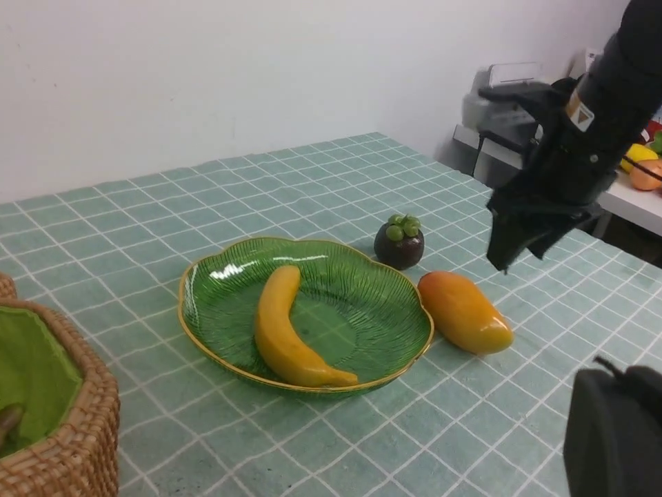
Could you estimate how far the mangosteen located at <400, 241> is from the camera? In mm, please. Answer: roughly 793 millimeters
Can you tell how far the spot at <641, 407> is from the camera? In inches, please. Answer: roughly 3.6 inches
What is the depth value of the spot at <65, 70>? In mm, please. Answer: roughly 784 millimeters
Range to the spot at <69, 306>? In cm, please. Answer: roughly 64.9 centimeters
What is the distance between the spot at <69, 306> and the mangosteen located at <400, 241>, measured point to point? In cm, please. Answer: roughly 38.6 centimeters
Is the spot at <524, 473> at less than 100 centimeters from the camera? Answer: yep
